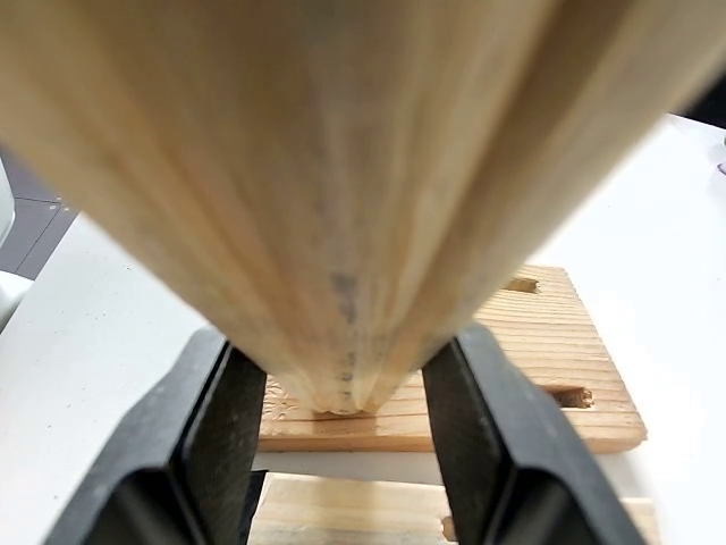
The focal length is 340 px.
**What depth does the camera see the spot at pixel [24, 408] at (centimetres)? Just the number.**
17.0

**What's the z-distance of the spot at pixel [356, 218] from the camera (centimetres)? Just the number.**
4.3

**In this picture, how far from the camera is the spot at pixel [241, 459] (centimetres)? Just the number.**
7.3

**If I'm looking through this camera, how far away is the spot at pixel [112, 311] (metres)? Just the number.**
0.206

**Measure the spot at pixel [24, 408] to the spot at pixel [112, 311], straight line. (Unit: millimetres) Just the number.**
63

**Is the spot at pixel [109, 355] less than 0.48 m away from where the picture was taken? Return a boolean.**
true

